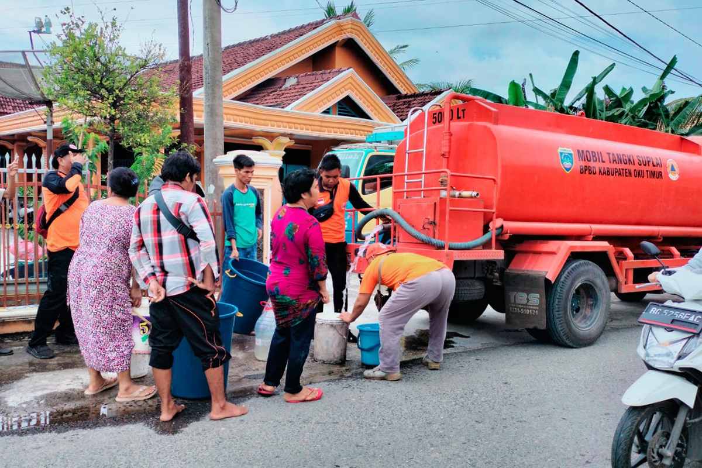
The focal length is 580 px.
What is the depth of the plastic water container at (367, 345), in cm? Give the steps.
Edge pixels: (368, 323), (368, 367)
Actual size ~ 39.3 cm
Apparent size = 367 - 323 = 44 px
Distance from the camera = focal length * actual size / apparent size = 580 * 39.3 / 44 = 518.0 cm
